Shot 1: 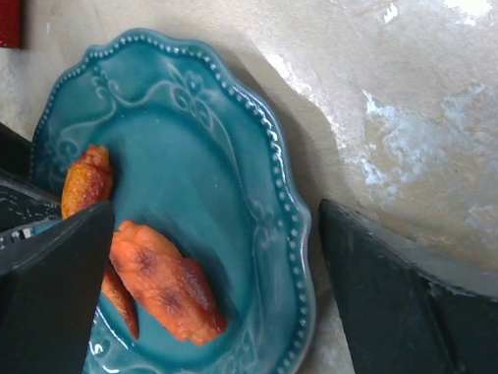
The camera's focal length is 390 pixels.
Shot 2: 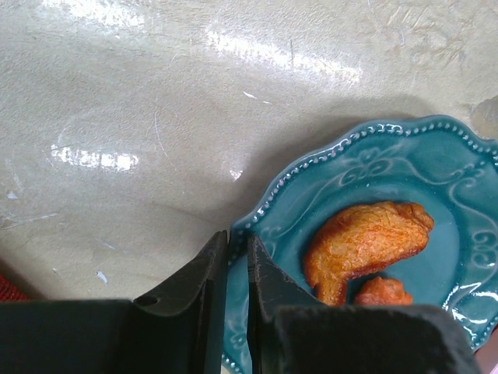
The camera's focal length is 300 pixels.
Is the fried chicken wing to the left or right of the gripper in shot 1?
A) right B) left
B
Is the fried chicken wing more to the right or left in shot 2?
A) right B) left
A
